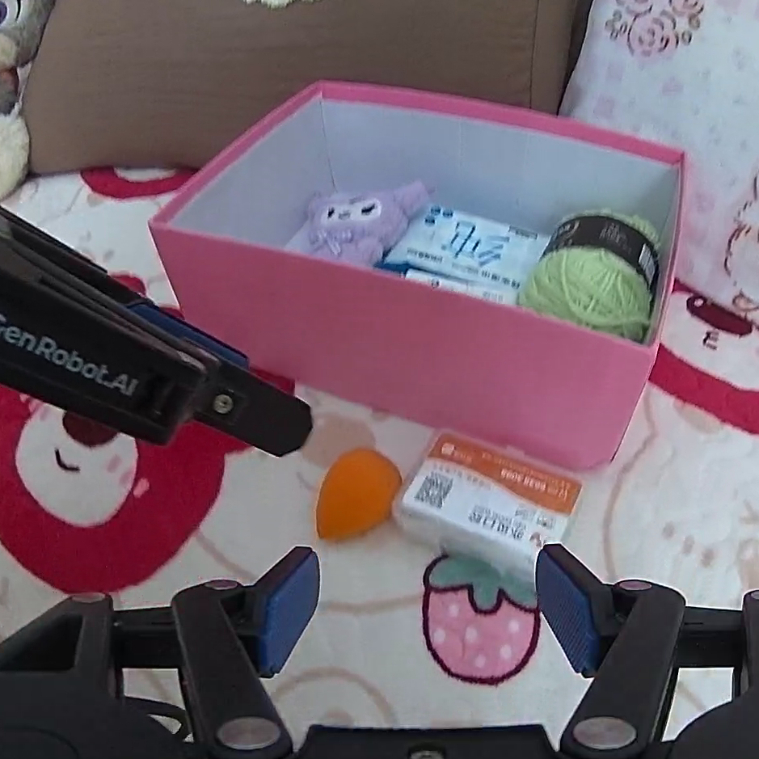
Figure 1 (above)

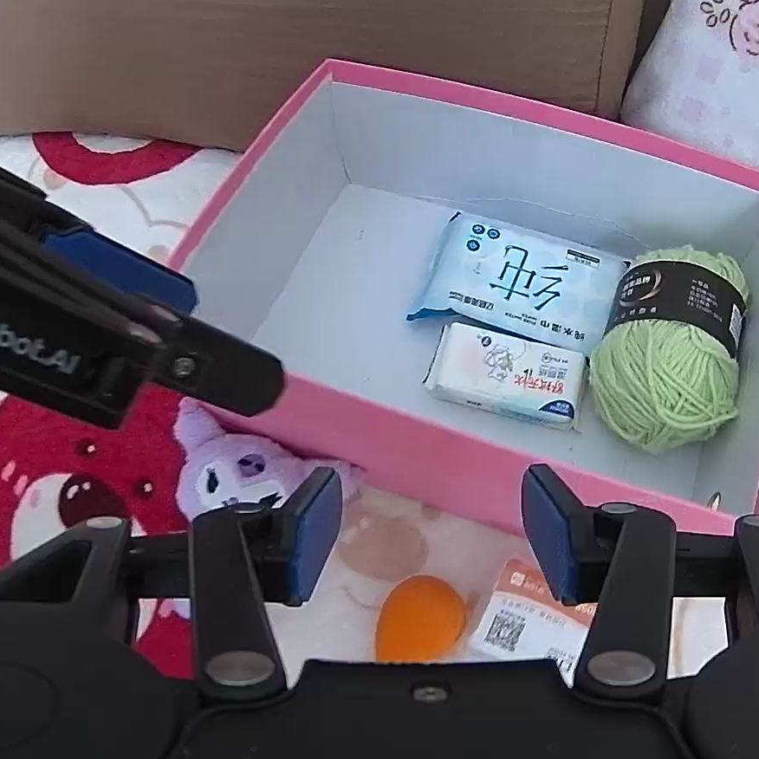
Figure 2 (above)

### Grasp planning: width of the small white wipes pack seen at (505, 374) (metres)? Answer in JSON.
{"estimate_m": 0.046}

